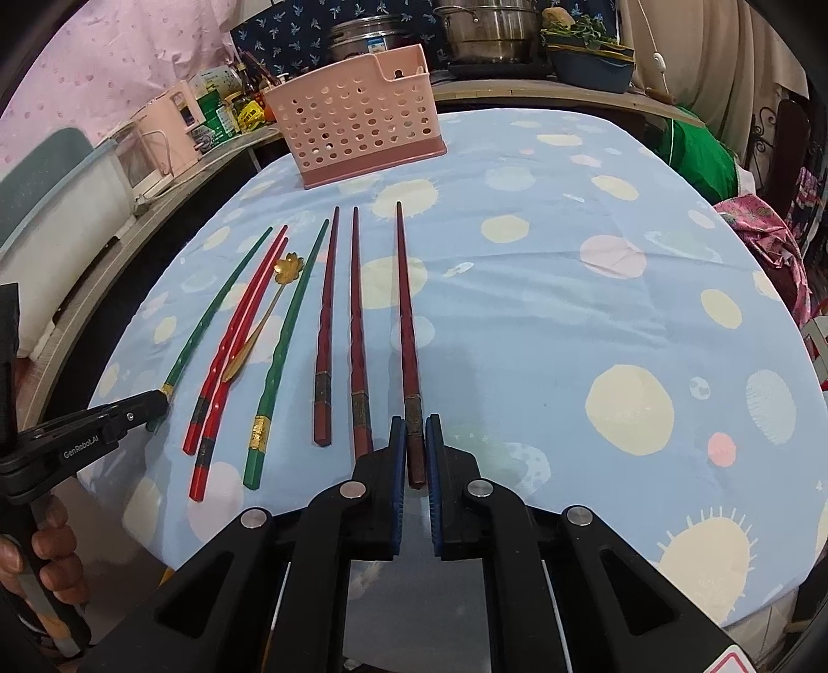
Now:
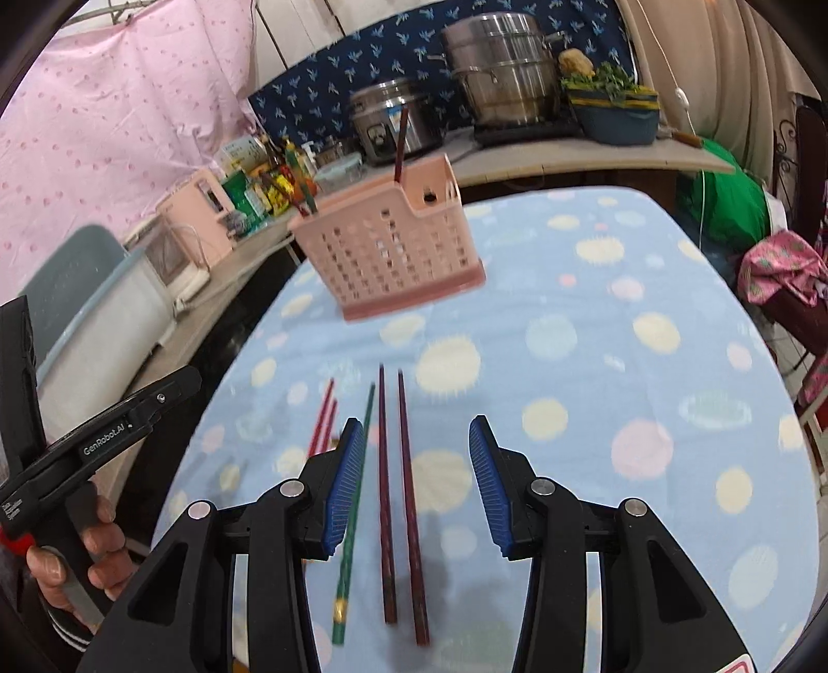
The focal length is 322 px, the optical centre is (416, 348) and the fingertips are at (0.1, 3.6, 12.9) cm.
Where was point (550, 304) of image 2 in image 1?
[509, 161]
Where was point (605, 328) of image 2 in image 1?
[564, 177]
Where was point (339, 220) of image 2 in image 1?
[312, 85]
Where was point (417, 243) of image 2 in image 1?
[385, 108]
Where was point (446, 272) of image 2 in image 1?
[409, 138]
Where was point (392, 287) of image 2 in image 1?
[355, 150]
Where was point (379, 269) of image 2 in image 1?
[345, 132]
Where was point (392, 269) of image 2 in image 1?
[357, 133]
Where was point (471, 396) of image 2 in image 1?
[428, 216]
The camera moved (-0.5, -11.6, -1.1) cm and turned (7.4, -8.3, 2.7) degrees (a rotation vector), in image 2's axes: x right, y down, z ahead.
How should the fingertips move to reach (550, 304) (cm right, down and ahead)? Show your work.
Match in image 1: (509, 161)
Lens distortion: too large to triangulate
Depth by eye ≈ 29.9 cm
Right of the camera ≈ 13.4 cm
Down from the camera ≈ -4.3 cm
Offset = (right, down, depth) − fingertips = (13.4, -4.3, 29.9) − (0.1, 3.6, 12.9) = (13.3, -7.9, 17.0) cm
Would closing now pinch that exact spot? no
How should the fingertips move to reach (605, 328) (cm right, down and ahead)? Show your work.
Match in image 1: (564, 177)
Lens distortion: too large to triangulate
Depth by eye ≈ 25.4 cm
Right of the camera ≈ 17.1 cm
Down from the camera ≈ -1.8 cm
Offset = (right, down, depth) − fingertips = (17.1, -1.8, 25.4) − (0.1, 3.6, 12.9) = (17.0, -5.4, 12.5) cm
Would closing now pinch that exact spot? no
